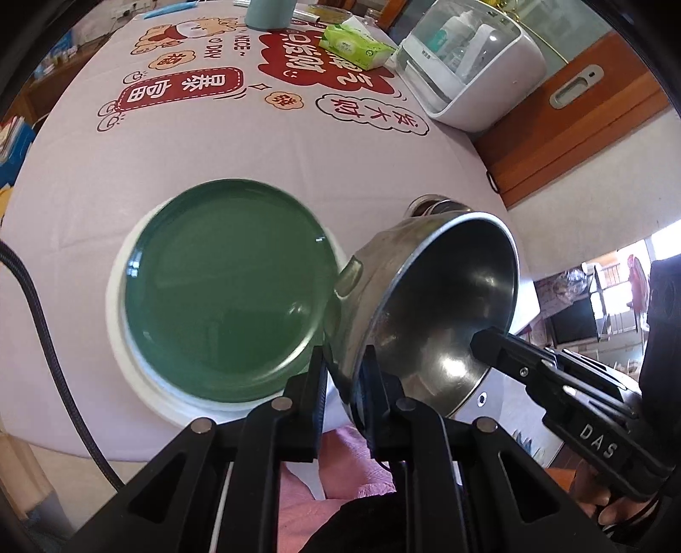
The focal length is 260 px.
Roughly how far is the white plate at pixel (117, 315) from the green plate at pixel (225, 289) in the actual scene? Answer in a sentence. It's about 4.1 in.
So how far away from us is the surface at (166, 102) in this picture? Answer in a sentence. It's about 9.3 in away.
Quick one: depth of the pink printed cloth at pixel (213, 145)? Answer in a sentence. The depth is 9.8 in.
Length of the straight line joining the pink printed cloth at pixel (213, 145) and the surface at (126, 307)? Answer in a sentence. That's roughly 8.1 in.
